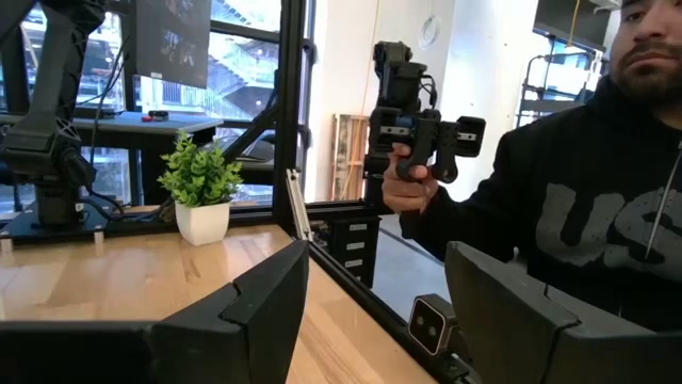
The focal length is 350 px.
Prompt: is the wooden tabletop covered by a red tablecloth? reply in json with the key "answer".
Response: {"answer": "no"}

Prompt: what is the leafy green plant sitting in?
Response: it's in a white pot.

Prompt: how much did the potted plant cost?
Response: i can't tell the price of the plant from a photo.

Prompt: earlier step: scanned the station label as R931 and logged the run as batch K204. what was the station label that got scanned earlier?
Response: it was R931

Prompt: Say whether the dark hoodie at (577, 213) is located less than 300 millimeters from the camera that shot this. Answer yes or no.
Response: No

